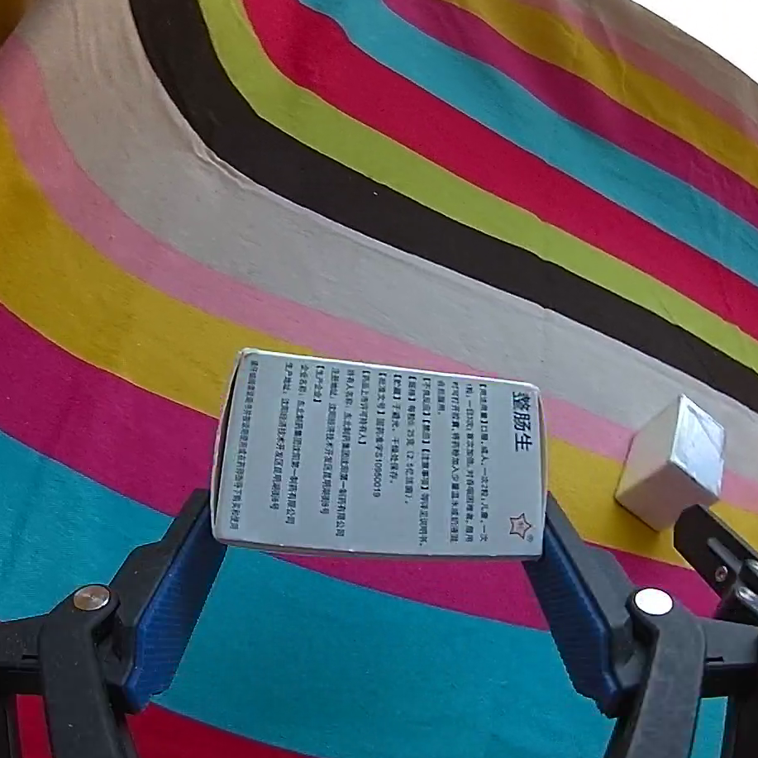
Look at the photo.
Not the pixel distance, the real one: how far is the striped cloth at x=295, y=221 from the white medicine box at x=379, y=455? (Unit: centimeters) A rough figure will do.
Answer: Just about 17 cm.
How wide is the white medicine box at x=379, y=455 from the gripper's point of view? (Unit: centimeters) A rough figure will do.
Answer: roughly 4 cm
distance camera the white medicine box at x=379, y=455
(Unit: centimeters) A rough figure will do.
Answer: I'd estimate 9 cm.
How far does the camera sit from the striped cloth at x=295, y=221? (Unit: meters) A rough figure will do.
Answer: Estimated at 0.24 m.
